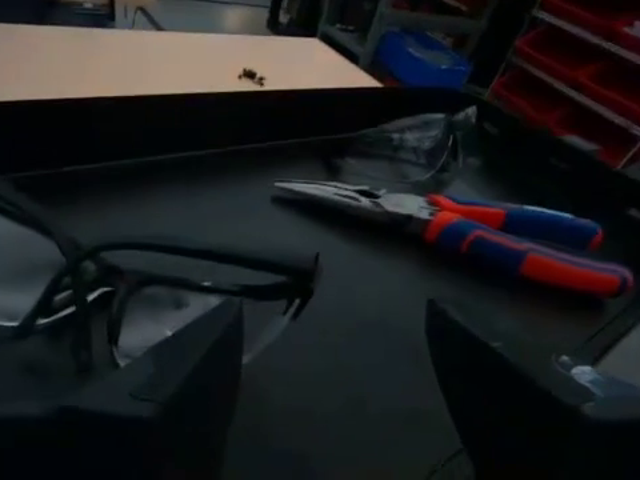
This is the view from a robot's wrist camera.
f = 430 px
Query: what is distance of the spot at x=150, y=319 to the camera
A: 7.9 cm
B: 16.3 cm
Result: B
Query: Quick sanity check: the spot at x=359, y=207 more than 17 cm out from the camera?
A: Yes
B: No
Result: A
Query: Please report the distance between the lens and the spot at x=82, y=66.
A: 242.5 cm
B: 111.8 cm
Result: B
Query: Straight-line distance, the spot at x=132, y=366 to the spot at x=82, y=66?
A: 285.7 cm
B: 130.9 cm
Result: B
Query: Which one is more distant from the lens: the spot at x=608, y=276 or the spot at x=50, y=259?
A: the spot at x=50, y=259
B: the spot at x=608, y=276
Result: B
